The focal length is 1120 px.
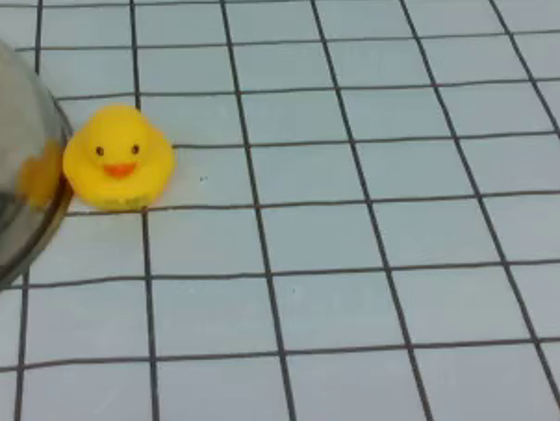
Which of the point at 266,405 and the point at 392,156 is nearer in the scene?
the point at 266,405

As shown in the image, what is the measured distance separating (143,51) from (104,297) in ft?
0.513

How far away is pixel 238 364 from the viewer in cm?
41.6

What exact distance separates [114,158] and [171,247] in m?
0.043

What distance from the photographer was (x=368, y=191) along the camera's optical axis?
1.601 feet

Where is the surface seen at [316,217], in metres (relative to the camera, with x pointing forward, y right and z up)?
(0.474, 0.015, -0.003)

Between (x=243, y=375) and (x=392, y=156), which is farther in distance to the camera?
(x=392, y=156)

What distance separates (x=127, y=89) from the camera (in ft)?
1.706

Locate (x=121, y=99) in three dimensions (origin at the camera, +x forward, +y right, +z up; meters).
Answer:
(0.515, -0.073, 0.051)

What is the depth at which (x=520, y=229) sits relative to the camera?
1.584 feet

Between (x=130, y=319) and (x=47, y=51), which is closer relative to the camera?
(x=130, y=319)

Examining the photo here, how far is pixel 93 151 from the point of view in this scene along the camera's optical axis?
450 mm

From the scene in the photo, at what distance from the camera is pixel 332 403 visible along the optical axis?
40.8 cm

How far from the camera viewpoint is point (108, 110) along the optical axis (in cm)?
46.3

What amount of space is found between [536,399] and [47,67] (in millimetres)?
266

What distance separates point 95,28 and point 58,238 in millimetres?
144

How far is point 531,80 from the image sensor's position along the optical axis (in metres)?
0.557

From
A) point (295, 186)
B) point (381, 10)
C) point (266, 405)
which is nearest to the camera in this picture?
point (266, 405)

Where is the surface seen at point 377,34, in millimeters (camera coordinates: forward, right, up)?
(571, 49, 90)

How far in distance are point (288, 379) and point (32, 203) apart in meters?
0.122

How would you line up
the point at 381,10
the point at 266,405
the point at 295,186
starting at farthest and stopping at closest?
the point at 381,10, the point at 295,186, the point at 266,405

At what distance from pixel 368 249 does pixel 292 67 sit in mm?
121

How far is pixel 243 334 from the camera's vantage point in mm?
426
